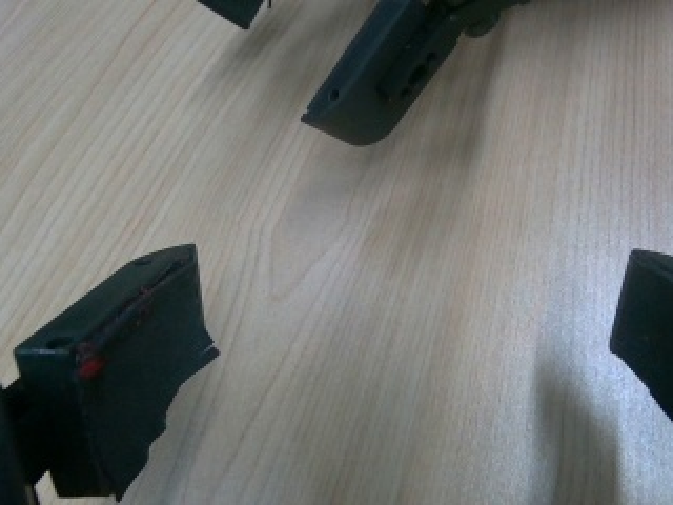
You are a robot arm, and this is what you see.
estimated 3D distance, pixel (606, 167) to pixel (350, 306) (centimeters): 9.0
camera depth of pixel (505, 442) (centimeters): 10.4
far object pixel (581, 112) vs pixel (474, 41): pixel (474, 41)
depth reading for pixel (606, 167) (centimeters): 13.5
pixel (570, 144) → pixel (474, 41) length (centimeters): 6.3
